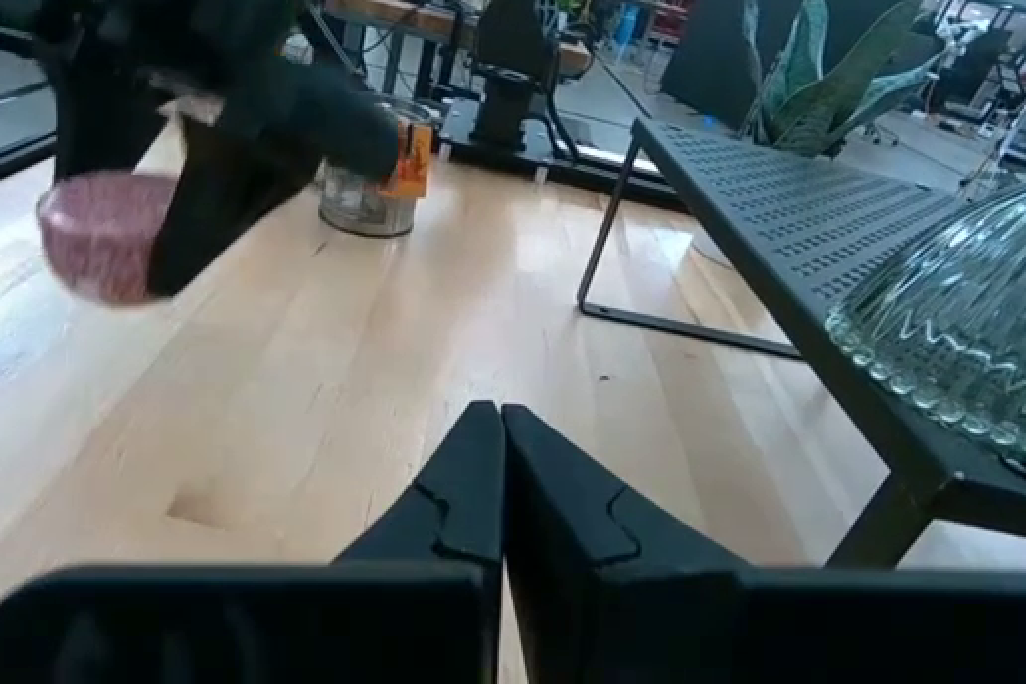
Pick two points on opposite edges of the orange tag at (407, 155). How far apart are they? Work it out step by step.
Physical size ≈ 5.0 cm
Edges: (402, 196), (412, 125)
Apparent size = √((412 - 402)² + (196 - 125)²) = 72 px
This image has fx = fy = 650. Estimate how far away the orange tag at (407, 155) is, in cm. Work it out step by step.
Distance = focal length · physical size / apparent size = 650 · 5.0 / 72 = 45.1 cm
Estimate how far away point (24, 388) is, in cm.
28.5
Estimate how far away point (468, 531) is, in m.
0.06
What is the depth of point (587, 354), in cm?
41.6
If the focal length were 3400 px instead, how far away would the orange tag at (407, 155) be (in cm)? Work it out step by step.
Distance = focal length · physical size / apparent size = 3400 · 5.0 / 72 = 236.1 cm
